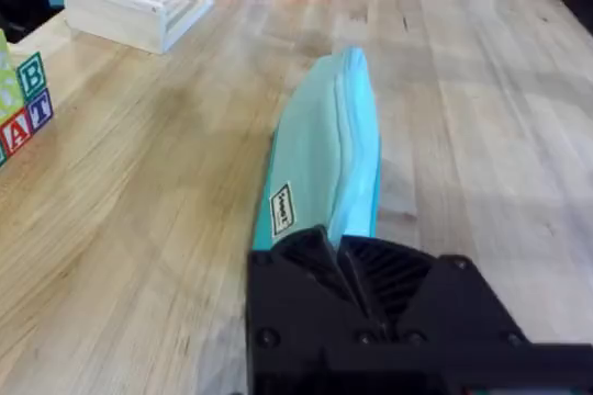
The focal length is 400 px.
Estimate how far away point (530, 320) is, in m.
0.277
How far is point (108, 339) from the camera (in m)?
0.225
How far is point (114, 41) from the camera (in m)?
0.435
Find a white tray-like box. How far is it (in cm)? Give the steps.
Position in the image: (145, 23)
Edges: (71, 26), (190, 26)
Apparent span = 190 − 71 = 119 px
Physical span ≈ 13.0 cm
Depth = focal length × physical span ÷ apparent span = 400 × 13.0 ÷ 119 = 43.7 cm
